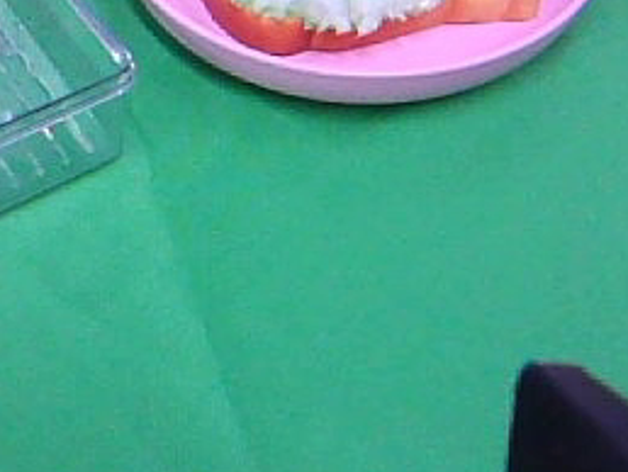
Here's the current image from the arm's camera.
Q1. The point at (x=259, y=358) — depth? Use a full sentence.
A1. In this image, the depth of the point at (x=259, y=358) is roughly 41.3 cm.

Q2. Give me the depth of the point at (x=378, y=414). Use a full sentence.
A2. Seen from the camera, the point at (x=378, y=414) lies at a depth of 40.5 cm.

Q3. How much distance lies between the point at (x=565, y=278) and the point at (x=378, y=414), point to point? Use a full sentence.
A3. A straight line from the point at (x=565, y=278) to the point at (x=378, y=414) would be 9.0 cm long.

